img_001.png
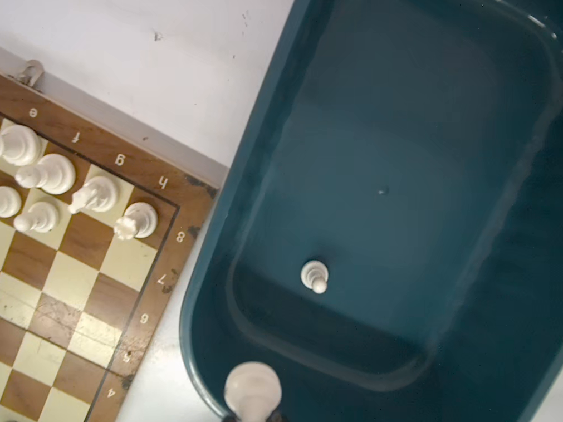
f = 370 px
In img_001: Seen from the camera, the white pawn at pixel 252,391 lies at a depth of 10.1 centimetres.
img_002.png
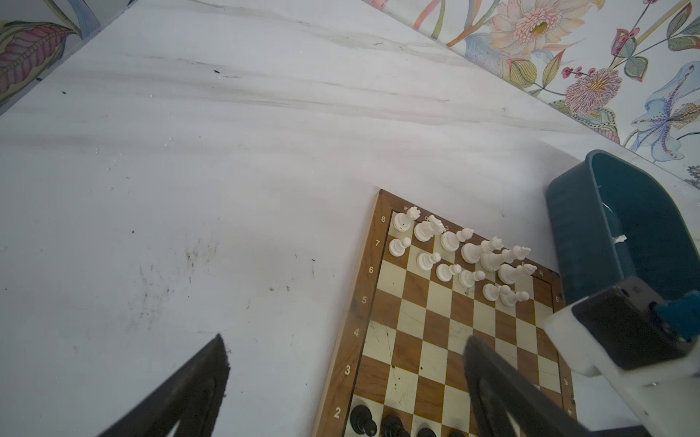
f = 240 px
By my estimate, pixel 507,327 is 24.3 centimetres from the camera.
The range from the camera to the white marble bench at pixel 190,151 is 22.7 centimetres.
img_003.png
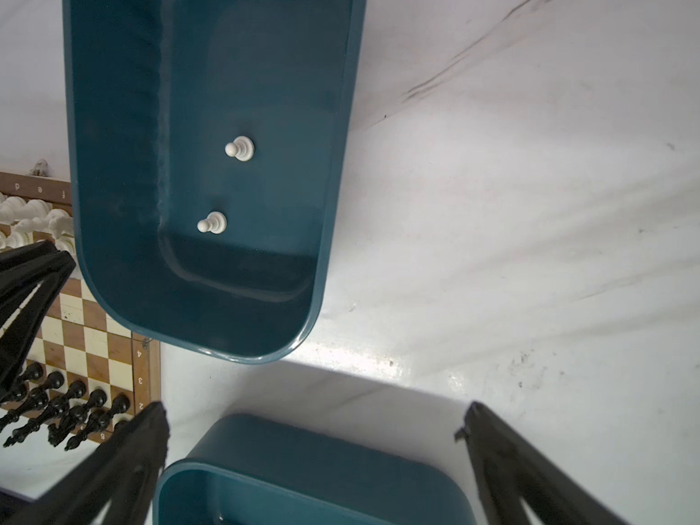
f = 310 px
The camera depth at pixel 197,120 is 20.7 centimetres.
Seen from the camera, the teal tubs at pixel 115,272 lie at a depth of 18.7 centimetres.
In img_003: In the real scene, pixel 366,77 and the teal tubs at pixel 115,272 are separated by 20.6 centimetres, point to point.
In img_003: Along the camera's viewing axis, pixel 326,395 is 25.4 centimetres out.
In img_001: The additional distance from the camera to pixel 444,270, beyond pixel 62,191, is 3.7 centimetres.
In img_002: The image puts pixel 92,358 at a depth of 15.8 centimetres.
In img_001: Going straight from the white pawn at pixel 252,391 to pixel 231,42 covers 17.2 centimetres.
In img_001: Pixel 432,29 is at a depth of 21.0 centimetres.
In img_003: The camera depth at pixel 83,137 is 15.5 centimetres.
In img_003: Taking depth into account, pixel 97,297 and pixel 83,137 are 9.2 centimetres apart.
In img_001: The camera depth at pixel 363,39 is 20.8 centimetres.
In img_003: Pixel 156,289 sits 20.4 centimetres from the camera.
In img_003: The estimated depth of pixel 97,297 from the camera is 17.7 centimetres.
